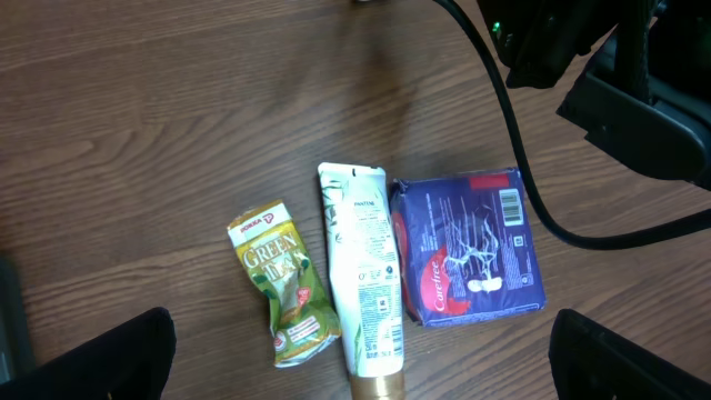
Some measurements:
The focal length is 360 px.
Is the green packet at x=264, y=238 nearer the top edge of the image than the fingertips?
Yes.

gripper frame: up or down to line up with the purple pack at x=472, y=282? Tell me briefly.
Move down.

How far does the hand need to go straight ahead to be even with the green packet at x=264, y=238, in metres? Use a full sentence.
The fingertips would draw even with the green packet at x=264, y=238 after a forward move of 0.186 metres.

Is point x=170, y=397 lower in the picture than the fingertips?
Yes.

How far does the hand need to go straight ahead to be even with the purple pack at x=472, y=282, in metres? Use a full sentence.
The fingertips would draw even with the purple pack at x=472, y=282 after a forward move of 0.171 metres.

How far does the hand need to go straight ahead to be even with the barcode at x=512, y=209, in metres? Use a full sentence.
The fingertips would draw even with the barcode at x=512, y=209 after a forward move of 0.212 metres.

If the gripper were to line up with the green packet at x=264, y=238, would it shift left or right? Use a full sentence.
For alignment with the green packet at x=264, y=238, the direction of travel is left.

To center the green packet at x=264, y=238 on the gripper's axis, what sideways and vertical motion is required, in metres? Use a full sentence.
Move the gripper 0.076 metres to the left and 0.088 metres down.

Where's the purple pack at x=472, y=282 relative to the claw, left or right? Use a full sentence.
In the photo, the purple pack at x=472, y=282 is found to the right of the gripper.

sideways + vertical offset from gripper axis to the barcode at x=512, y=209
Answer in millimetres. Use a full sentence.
The gripper should go 138 millimetres to the right and 74 millimetres down.

